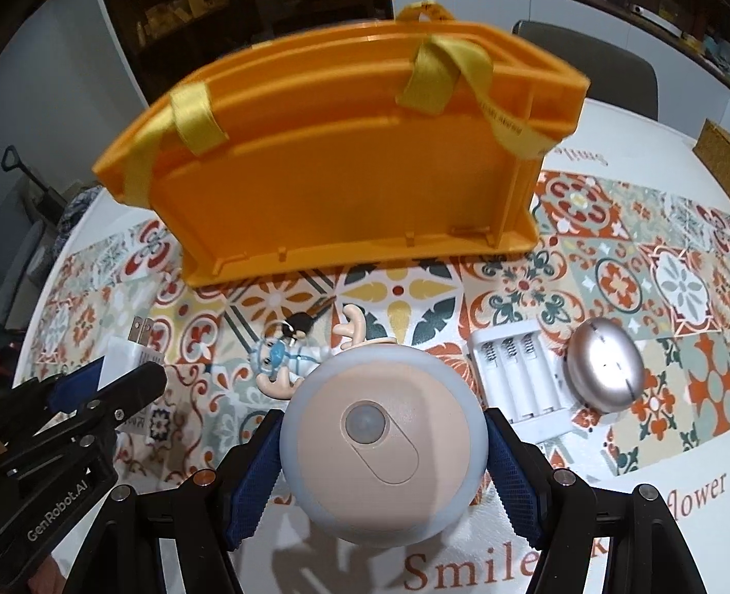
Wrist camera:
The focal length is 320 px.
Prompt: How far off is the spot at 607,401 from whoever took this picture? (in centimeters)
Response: Looks like 13.9cm.

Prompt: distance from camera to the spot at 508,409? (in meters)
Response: About 0.162m.

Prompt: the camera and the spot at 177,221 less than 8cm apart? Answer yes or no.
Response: No

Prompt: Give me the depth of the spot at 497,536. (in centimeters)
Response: Roughly 12.8cm.

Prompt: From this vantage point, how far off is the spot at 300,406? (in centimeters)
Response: Maybe 9.6cm.

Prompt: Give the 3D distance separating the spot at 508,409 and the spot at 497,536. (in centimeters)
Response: 7.7cm or so.

